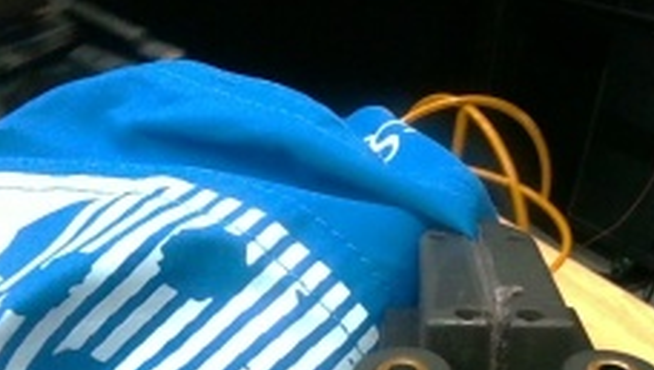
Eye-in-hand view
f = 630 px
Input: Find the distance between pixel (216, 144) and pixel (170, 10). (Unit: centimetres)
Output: Roughly 121.1 cm.
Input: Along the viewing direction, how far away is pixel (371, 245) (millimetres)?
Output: About 114 mm from the camera.
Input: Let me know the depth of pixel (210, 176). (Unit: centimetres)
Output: I'd estimate 12.9 cm.
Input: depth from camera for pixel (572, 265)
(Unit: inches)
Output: That's 27.2 in.
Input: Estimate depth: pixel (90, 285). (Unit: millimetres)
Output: It's about 103 mm away.
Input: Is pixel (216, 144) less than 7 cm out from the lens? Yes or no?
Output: no
